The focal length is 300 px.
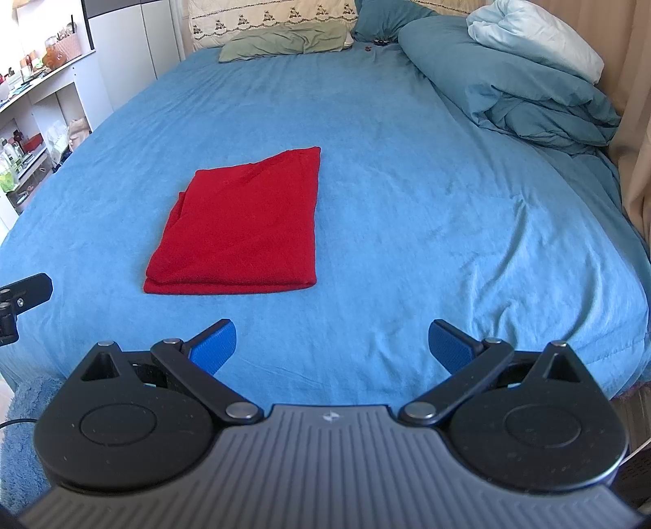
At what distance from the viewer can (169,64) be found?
1456 millimetres

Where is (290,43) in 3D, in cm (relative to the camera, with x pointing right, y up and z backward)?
(-18.5, 99.2, -115.2)

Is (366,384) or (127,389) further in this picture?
(366,384)

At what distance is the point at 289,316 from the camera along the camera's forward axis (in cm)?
31.2

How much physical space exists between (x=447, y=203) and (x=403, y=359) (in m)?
0.259

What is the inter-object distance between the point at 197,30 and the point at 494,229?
6.444 ft

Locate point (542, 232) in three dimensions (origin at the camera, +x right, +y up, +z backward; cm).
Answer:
(32.9, 3.7, -38.5)

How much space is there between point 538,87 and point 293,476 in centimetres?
78.5

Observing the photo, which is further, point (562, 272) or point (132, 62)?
point (132, 62)

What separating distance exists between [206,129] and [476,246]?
0.645 m

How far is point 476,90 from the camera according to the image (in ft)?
1.779

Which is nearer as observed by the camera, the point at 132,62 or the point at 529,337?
the point at 529,337

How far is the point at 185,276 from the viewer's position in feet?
1.111

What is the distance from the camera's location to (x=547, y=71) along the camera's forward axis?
0.458 metres

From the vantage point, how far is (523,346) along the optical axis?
0.271 m

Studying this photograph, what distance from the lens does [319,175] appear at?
485mm

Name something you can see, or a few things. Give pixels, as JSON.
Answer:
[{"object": "blue rug", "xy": [24, 427]}]

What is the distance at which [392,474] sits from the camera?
42 mm
